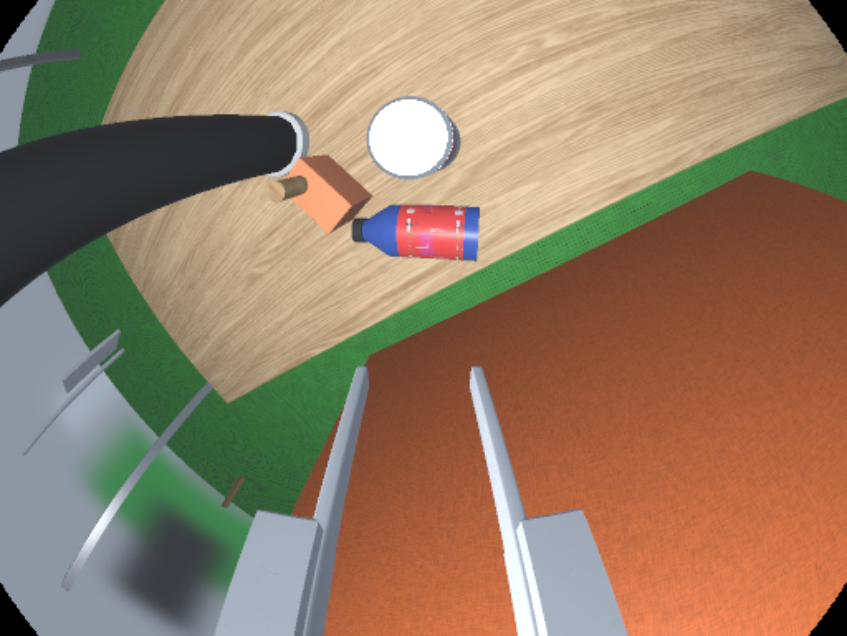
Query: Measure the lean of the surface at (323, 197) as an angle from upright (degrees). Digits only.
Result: 90
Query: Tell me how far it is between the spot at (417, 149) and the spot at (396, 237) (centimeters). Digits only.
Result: 11
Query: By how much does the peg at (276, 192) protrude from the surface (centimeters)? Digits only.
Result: 5
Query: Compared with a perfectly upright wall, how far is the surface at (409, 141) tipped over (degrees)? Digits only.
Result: 90
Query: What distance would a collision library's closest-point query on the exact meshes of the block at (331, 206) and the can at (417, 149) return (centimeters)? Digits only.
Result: 6
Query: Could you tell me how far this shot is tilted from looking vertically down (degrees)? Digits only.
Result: 32
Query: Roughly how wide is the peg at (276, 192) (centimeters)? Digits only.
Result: 2
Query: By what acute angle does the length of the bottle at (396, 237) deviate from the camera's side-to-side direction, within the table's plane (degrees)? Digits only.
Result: 0
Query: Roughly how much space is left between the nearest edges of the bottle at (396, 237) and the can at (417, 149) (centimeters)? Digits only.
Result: 4
